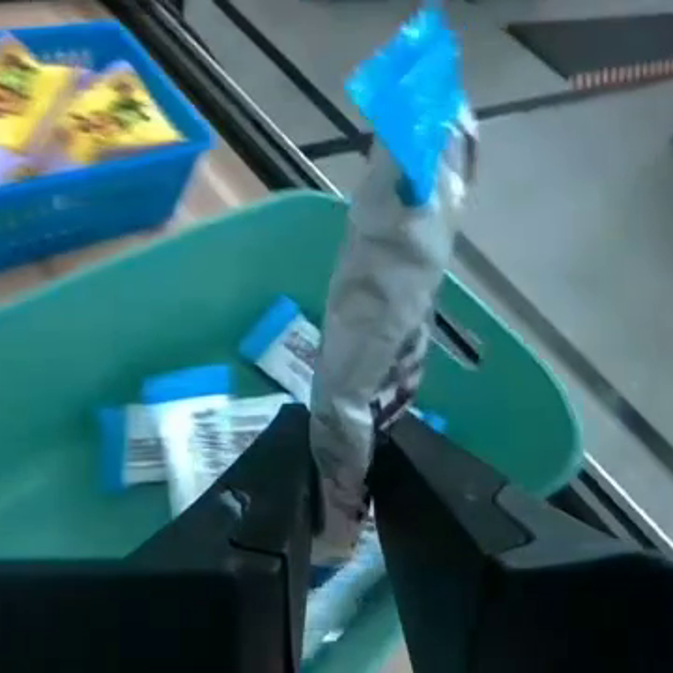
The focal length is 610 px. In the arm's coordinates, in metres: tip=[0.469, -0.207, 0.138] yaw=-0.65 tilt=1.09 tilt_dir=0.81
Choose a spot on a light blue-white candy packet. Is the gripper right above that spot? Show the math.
Light blue-white candy packet: pixel (384, 298)
Going straight down, the gripper lands at: (354, 436)
Gap right in the image ≈ -0.008 m (as if seen from straight overhead; perspective puts the point's pixel right of the landing spot)
Gap up in the image ≈ -0.006 m (as if seen from straight overhead; perspective puts the point's pixel above the landing spot)
Image right, in the arm's axes = (cos(yaw), sin(yaw)) = (cos(-0.65), sin(-0.65)) = (0.796, -0.605)
Image up, in the arm's axes = (-sin(yaw), cos(yaw)) = (0.605, 0.796)
Move = gap right × image right + gap up × image up = -0.008 × (0.796, -0.605) + (-0.006) × (0.605, 0.796) = (-0.010, 0.000) m
New position = tip + move = (0.469, -0.207) + (-0.010, 0.000) = (0.459, -0.207) m
Length of the move = √((-0.010)² + 0.000²) = 0.010 m
Lined up (within 0.02 m)? 0.010 < 0.02, so yes
